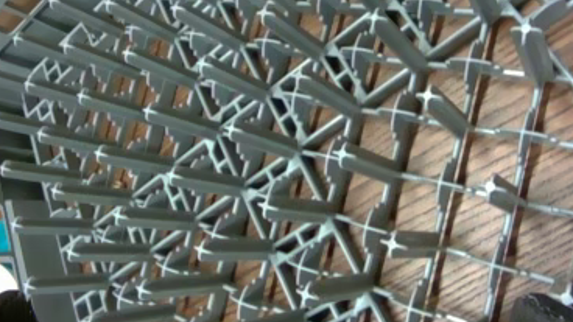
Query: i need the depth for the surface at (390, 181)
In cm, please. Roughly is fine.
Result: The surface at (390, 181) sits about 33 centimetres away.
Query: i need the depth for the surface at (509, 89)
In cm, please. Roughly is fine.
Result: The surface at (509, 89) sits about 30 centimetres away.
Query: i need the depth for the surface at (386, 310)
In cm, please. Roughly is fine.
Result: The surface at (386, 310) sits about 32 centimetres away.
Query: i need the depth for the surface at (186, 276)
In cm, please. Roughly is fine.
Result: The surface at (186, 276) sits about 36 centimetres away.
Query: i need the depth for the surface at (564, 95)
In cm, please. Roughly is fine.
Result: The surface at (564, 95) sits about 29 centimetres away.
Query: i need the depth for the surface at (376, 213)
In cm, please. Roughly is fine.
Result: The surface at (376, 213) sits about 33 centimetres away.
